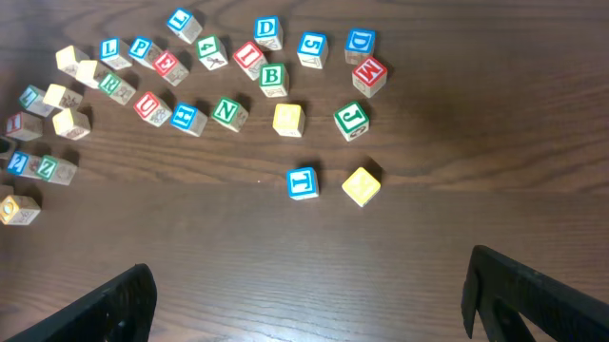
A gripper closing on the yellow cube seen at (x=360, y=186) needs an opening of about 3.2 cm.
The real-world width of the green block seen at (x=352, y=118) is close to 3.0 cm.
